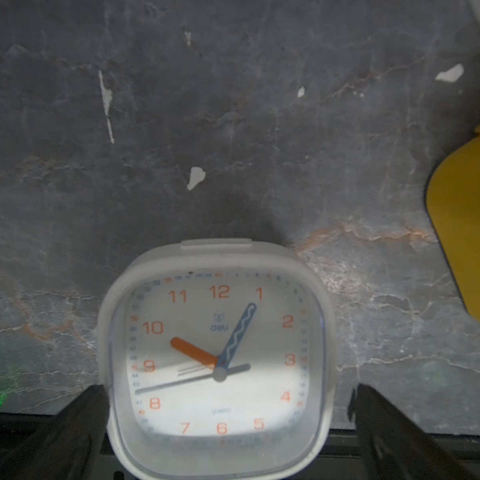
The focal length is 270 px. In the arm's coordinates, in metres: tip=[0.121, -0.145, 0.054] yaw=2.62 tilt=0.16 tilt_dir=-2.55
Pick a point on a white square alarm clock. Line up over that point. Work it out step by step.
White square alarm clock: pixel (218, 353)
Going straight down, the gripper lands at: (228, 360)
Gap right in the picture ≈ -0.004 m
Gap up in the picture ≈ 0.003 m
Picture right, in the arm's axes = (cos(yaw), sin(yaw)) = (cos(2.62), sin(2.62)) = (-0.867, 0.498)
Picture up, in the arm's axes = (-sin(yaw), cos(yaw)) = (-0.498, -0.867)
Move = gap right × picture right + gap up × picture up = -0.004 × (-0.867, 0.498) + 0.003 × (-0.498, -0.867) = (0.002, -0.005) m
Target = tip + move = (0.121, -0.145) + (0.002, -0.005) = (0.123, -0.150) m
Distance to move = √(0.002² + (-0.005)²) = 0.005 m
Lined up to begin with (within 0.02 m)? 0.005 < 0.02, so yes
